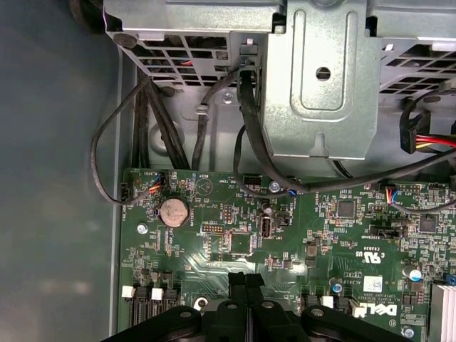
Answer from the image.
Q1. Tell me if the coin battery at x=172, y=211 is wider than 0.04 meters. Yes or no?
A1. no

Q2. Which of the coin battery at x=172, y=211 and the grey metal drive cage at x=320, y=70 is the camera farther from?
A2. the coin battery

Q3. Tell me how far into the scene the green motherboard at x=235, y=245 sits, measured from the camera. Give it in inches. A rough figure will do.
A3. approx. 8 inches

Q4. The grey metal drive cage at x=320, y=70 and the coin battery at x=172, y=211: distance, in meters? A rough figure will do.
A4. approx. 0.13 meters

